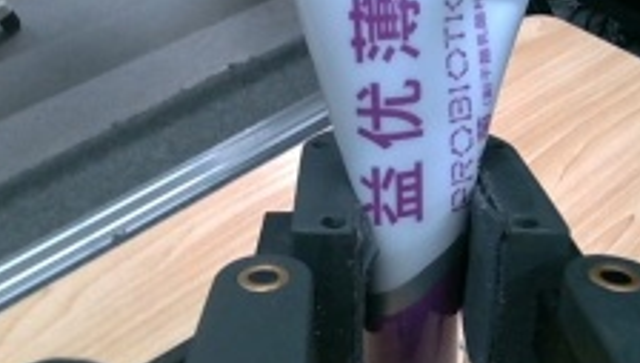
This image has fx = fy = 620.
Taking depth into account, the surface at 215,24 and the white-purple tube seen at 415,61 are 1666 millimetres apart.
The surface at 424,281 sits 90 millimetres from the camera.
Seen from the camera, the white-purple tube seen at 415,61 lies at a depth of 76 millimetres.
The surface at 215,24 appears at a camera distance of 1664 millimetres.
From the surface at 278,15 to the surface at 424,281 it is 1644 millimetres.
The surface at 355,224 sits 80 millimetres from the camera.
